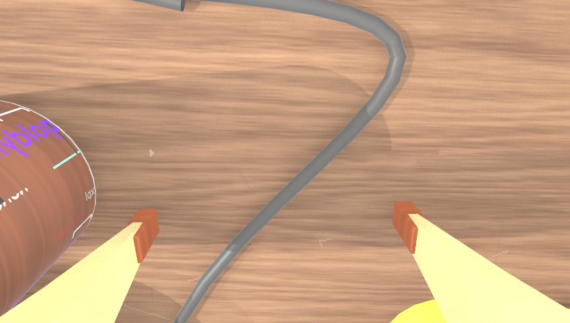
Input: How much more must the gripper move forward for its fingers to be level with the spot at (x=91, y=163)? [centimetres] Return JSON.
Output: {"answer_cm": 0.6}
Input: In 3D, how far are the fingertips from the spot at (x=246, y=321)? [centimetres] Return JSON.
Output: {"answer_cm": 6.3}
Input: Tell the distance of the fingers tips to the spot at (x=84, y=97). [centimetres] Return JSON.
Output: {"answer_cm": 8.6}
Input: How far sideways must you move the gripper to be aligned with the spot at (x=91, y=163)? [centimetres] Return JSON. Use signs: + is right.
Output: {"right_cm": -7.4}
